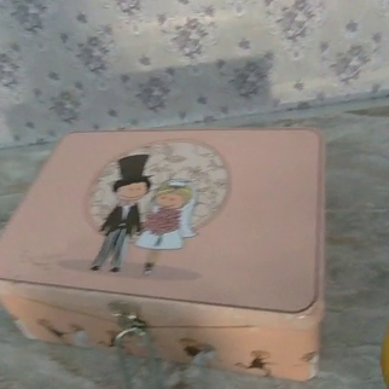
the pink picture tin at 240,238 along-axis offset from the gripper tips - 20 cm
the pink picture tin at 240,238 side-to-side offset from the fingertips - 6 cm to the right
